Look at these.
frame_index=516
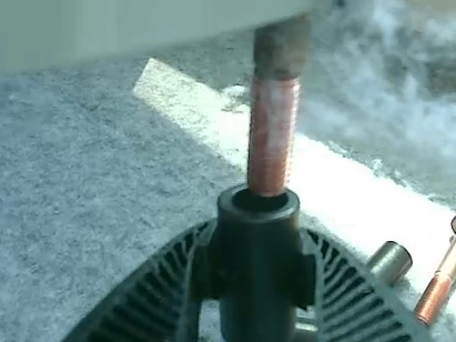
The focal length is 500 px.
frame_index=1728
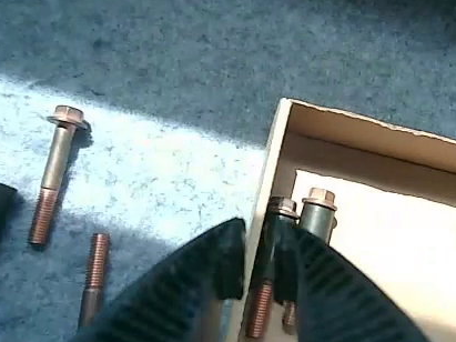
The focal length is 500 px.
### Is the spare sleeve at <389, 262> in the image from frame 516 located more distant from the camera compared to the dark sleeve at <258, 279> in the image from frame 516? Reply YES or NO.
YES.

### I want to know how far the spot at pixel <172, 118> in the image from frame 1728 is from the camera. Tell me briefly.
Roughly 11.5 inches.

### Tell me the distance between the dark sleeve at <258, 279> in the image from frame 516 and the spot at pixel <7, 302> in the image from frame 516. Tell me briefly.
Roughly 6.7 inches.

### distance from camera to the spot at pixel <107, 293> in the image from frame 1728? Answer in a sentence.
The depth is 10.7 inches.

